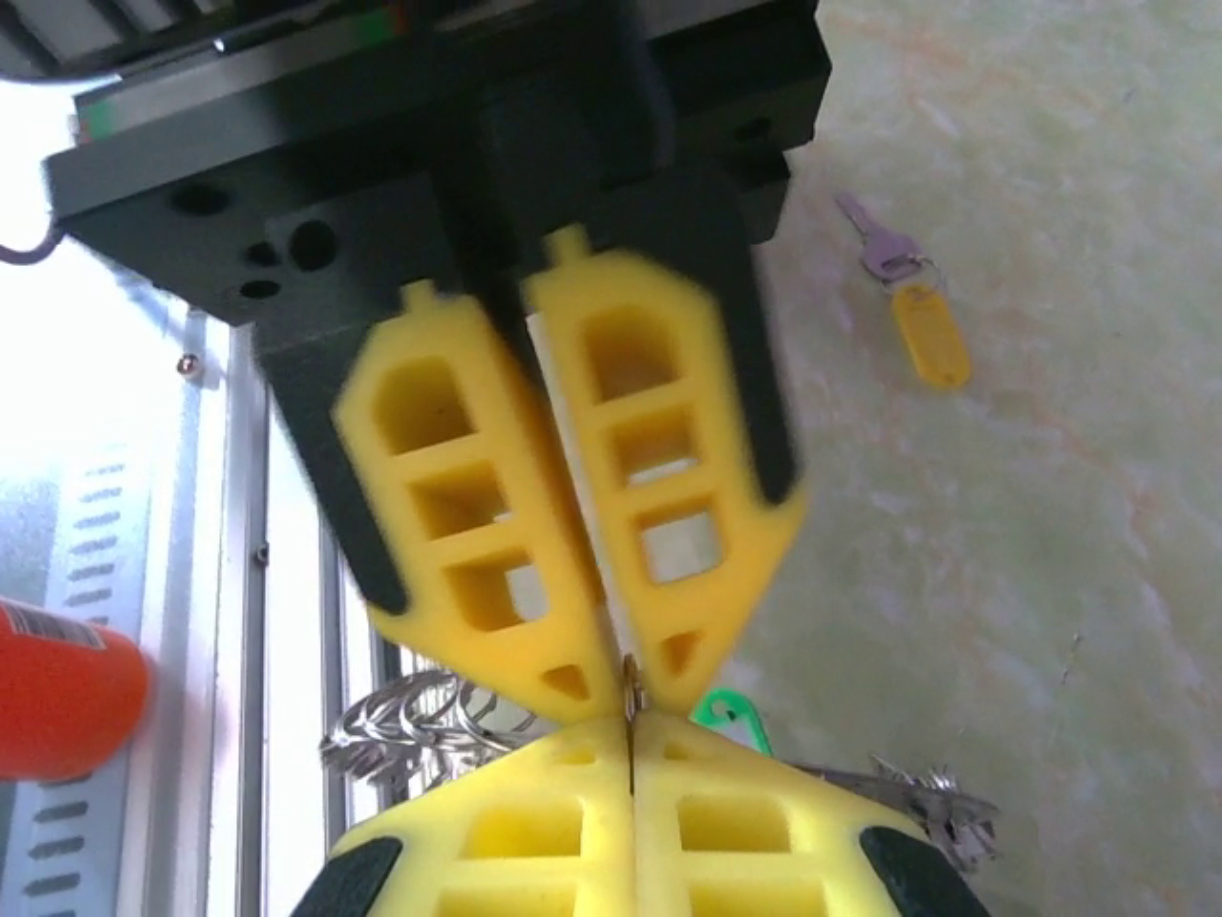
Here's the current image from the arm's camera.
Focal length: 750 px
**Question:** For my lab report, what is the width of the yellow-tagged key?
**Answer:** About 0.9 inches, judging by the image.

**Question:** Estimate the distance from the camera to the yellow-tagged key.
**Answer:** The camera is 12.1 inches from the yellow-tagged key.

